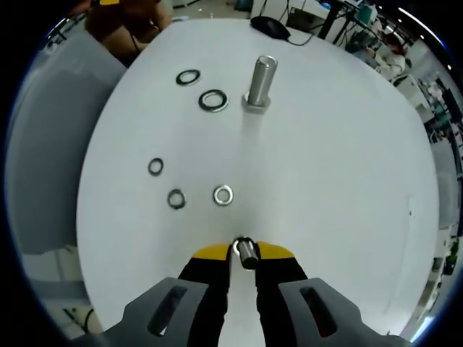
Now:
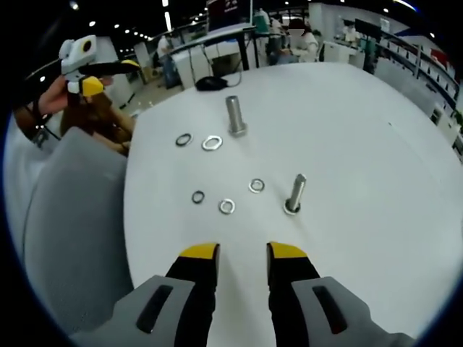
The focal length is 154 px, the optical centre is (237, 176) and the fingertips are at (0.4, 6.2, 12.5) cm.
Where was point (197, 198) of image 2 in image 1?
[155, 168]
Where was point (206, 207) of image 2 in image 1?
[158, 187]
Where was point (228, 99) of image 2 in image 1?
[262, 61]
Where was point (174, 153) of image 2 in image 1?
[168, 90]
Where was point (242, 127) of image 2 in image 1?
[261, 103]
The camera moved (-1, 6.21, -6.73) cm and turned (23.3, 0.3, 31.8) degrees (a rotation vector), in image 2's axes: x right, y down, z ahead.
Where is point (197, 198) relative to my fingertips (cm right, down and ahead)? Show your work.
In image 1: (155, 168)
Lens distortion: small
With the camera's turn undone = (155, 168) rotated by (-23.3, -0.3, -31.8) degrees = (171, 283)
Parallax in y = 283 − 198 = 85 px
Pixels from centre = 283 − 176 = 107 px
Depth = (focal length × move down − pixels from centre × move ahead) / parallax = (154 × 6.21 − 107 × (-6.73)) / 85 = (956.34 − (-720.11)) / 85 = 1676.45 / 85 = 19.7 cm
Right of the camera ≈ -5.2 cm
Down from the camera ≈ 3.0 cm
From the fingertips = (right, down, depth) − fingertips = (-5.2, 3.0, 19.7) − (0.4, 6.2, 12.5) = (-5.6, -3.2, 7.2) cm
If I closed now, would that point be between the fingertips? no
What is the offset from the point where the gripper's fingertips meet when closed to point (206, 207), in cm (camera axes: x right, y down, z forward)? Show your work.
In image 1: (158, 187)
Lens distortion: small
With the camera's turn undone = (158, 187) rotated by (-23.3, -0.3, -31.8) degrees = (182, 304)
Parallax in y = 304 − 207 = 97 px
Pixels from centre = 304 − 176 = 128 px
Depth = (focal length × move down − pixels from centre × move ahead) / parallax = (154 × 6.21 − 128 × (-6.73)) / 97 = (956.34 − (-861.44)) / 97 = 1817.78 / 97 = 18.7 cm
Right of the camera ≈ -3.9 cm
Down from the camera ≈ 4.0 cm
From the fingertips = (right, down, depth) − fingertips = (-3.9, 4.0, 18.7) − (0.4, 6.2, 12.5) = (-4.3, -2.2, 6.2) cm
If I closed now, would that point be between the fingertips? no
